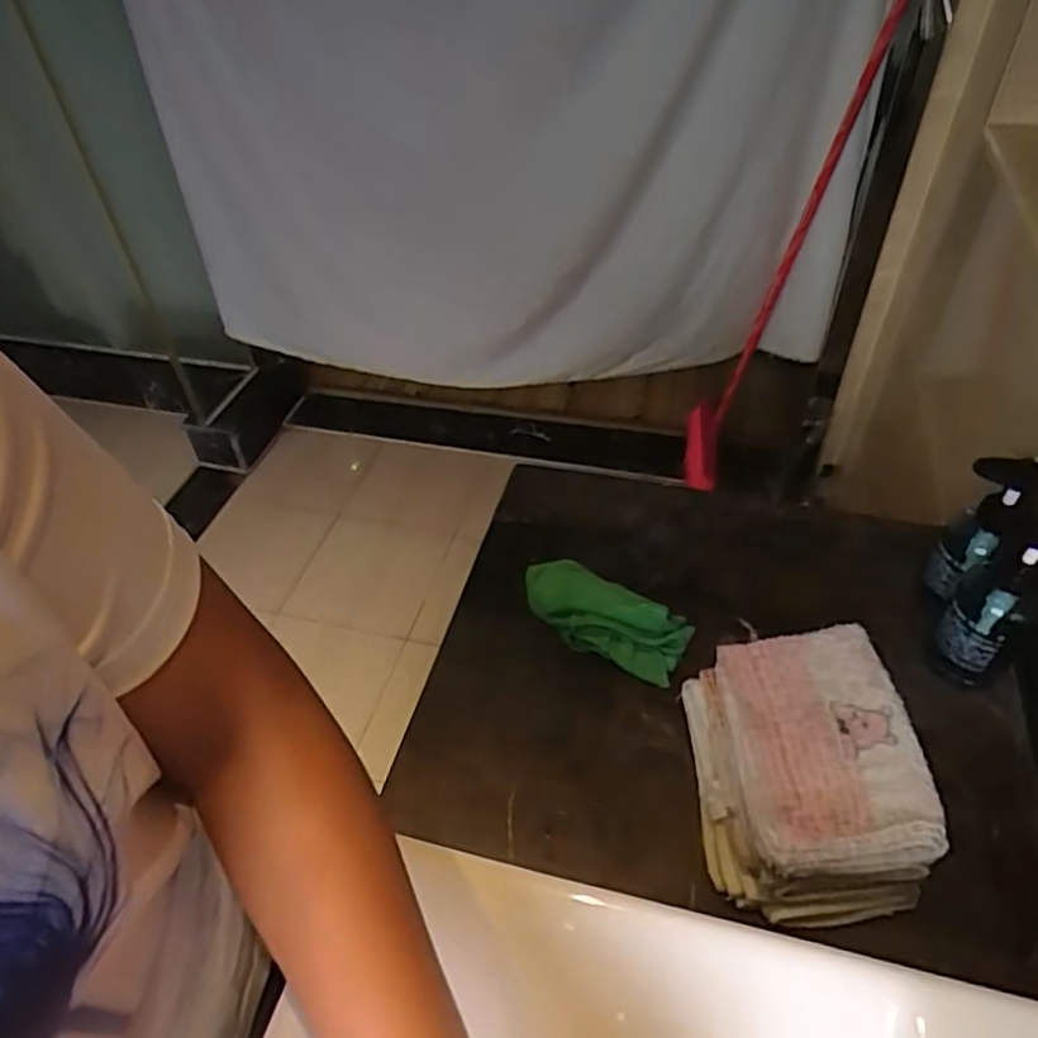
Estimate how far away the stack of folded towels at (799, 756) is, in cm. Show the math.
Edges: (789, 634), (839, 926)
Real span: about 21.6 cm
Apparent span = sqrt((839 - 789)^2 + (926 - 634)^2) = 296 px
Focal length: about 740 px
Depth = focal length * real span / apparent span = 740 * 21.6 / 296 = 54.0 cm
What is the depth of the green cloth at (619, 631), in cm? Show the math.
Edges: (524, 579), (681, 657)
Real span: about 16.1 cm
Apparent span = sqrt((681 - 524)^2 + (657 - 579)^2) = 175 px
Depth = focal length * real span / apparent span = 740 * 16.1 / 175 = 68.1 cm
